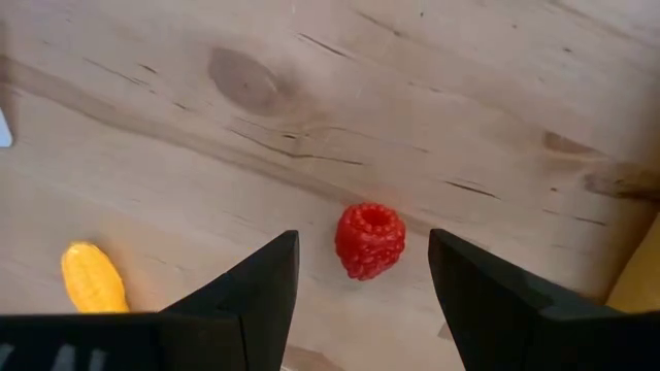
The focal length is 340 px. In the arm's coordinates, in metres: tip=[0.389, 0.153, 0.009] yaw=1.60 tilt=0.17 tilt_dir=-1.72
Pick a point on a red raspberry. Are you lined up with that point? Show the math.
Red raspberry: pixel (368, 240)
Where the gripper would land: (369, 243)
Error right in the picture ≈ -0.001 m
Error up in the picture ≈ 0.002 m
Picture right, in the arm's axes = (cos(yaw), sin(yaw)) = (cos(1.60), sin(1.60)) = (-0.029, 1.000)
Picture up, in the arm's axes = (-sin(yaw), cos(yaw)) = (-1.000, -0.029)
Move = error right × picture right + error up × picture up = -0.001 × (-0.029, 1.000) + 0.002 × (-1.000, -0.029) = (-0.002, -0.001) m
New position = tip + move = (0.389, 0.153) + (-0.002, -0.001) = (0.387, 0.152) m
Length of the move = √((-0.002)² + (-0.001)²) = 0.002 m
Lined up (within 0.02 m)? 0.002 < 0.02, so yes
